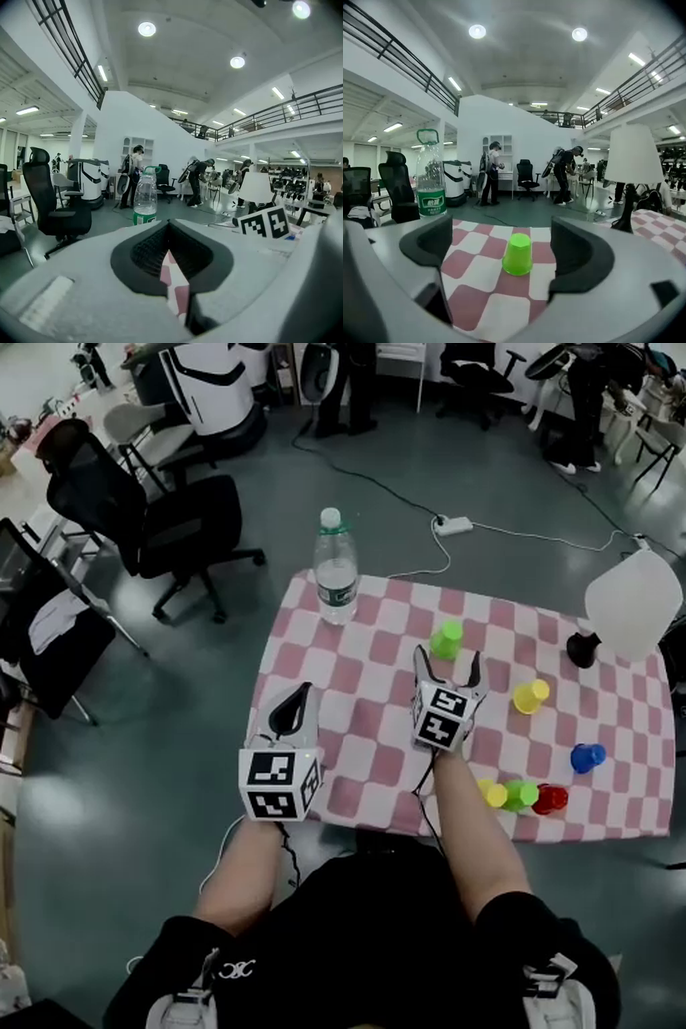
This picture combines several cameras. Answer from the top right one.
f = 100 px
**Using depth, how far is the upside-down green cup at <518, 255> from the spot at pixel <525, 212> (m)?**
2.07 m.

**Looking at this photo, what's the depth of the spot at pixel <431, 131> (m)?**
0.21 m.

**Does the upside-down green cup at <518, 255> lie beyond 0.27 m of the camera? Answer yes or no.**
No.

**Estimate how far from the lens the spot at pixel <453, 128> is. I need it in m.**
3.11 m.

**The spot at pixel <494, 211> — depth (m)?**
2.06 m.

